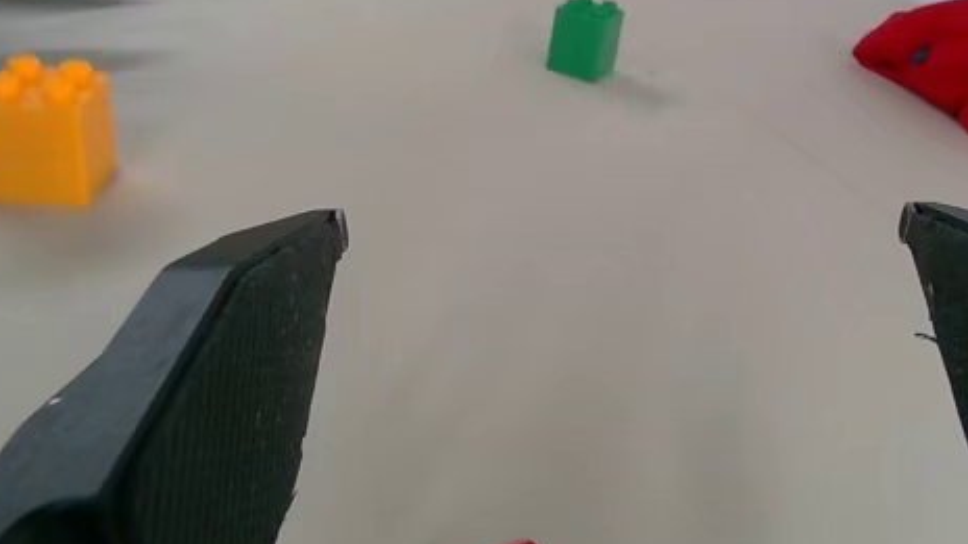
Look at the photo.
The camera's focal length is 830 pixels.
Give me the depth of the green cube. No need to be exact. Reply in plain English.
18 in from the camera.
